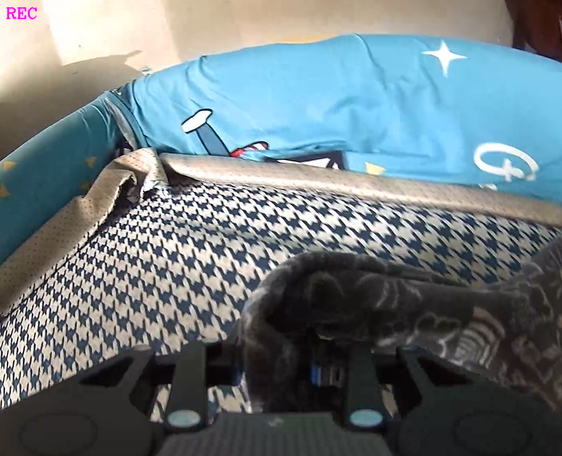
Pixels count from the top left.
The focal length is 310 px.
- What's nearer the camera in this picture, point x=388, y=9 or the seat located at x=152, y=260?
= seat located at x=152, y=260
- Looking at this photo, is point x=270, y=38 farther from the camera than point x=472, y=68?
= Yes
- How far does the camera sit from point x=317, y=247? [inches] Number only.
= 11.0
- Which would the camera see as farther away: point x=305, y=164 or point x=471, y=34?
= point x=471, y=34
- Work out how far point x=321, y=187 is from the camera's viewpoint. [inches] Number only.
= 13.5
